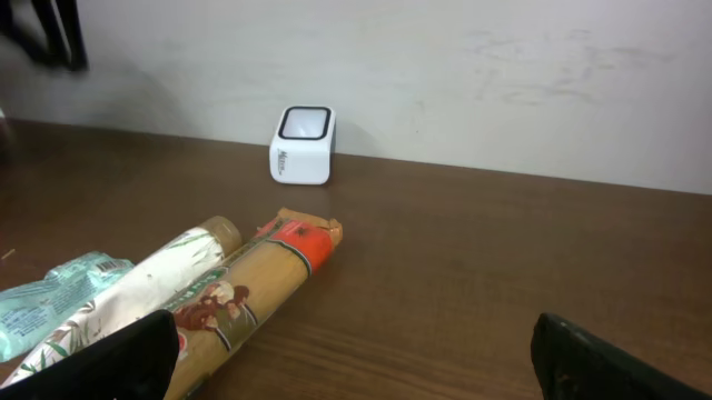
The spot at pixel <85, 367> has a depth from the camera of 6.4 centimeters.
The 3D distance between the spot at pixel <85, 367> and the spot at pixel <367, 176> comes to 55.0 centimeters.
When the spot at pixel <299, 93> and the spot at pixel <492, 329> are compared by distance to the camera, the closer is the spot at pixel <492, 329>.
